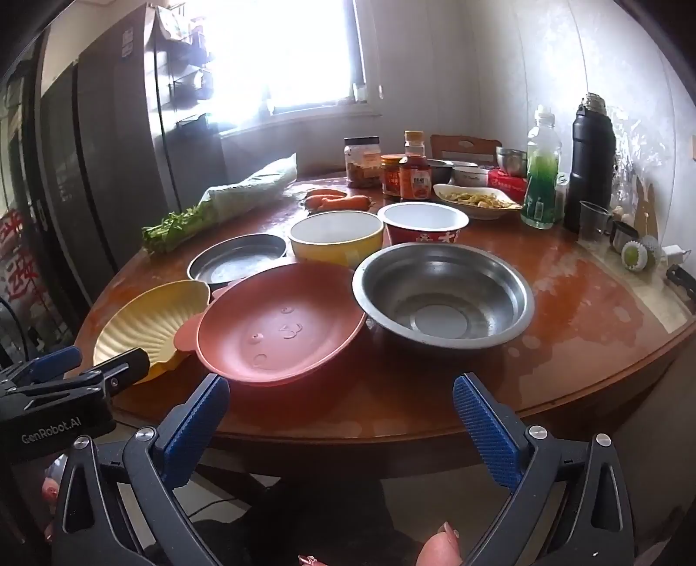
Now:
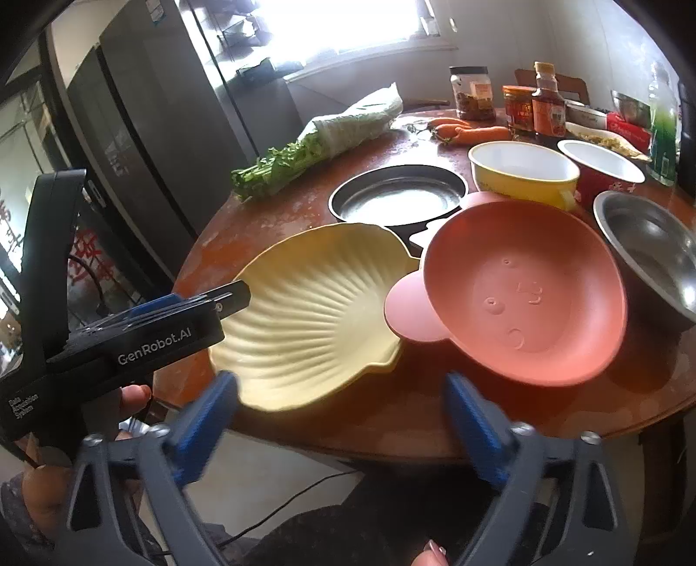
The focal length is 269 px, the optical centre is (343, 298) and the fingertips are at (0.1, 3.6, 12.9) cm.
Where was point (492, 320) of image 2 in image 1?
[248, 348]
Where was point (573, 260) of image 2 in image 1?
[336, 305]
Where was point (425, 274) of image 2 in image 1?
[204, 318]
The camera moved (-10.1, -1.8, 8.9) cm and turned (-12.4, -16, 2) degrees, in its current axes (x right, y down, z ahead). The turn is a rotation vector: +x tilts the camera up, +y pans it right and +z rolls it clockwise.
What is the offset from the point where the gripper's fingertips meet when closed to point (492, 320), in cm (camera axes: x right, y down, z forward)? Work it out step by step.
Match in image 1: (248, 348)
Lens distortion: too large to triangulate
Depth ≈ 13.7 cm
Right of the camera ≈ 8.5 cm
Down from the camera ≈ 1.3 cm
From the fingertips = (right, down, depth) - fingertips = (8.5, 1.3, 13.7) - (0.1, 3.6, 12.9) = (8.4, -2.3, 0.8) cm
Between the fingers? no
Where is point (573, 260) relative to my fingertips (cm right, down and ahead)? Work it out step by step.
Match in image 1: (336, 305)
Lens distortion: too large to triangulate
Depth ≈ 13.6 cm
Right of the camera ≈ 16.2 cm
Down from the camera ≈ -2.7 cm
From the fingertips = (right, down, depth) - fingertips = (16.2, -2.7, 13.6) - (0.1, 3.6, 12.9) = (16.1, -6.3, 0.7) cm
Between the fingers? no
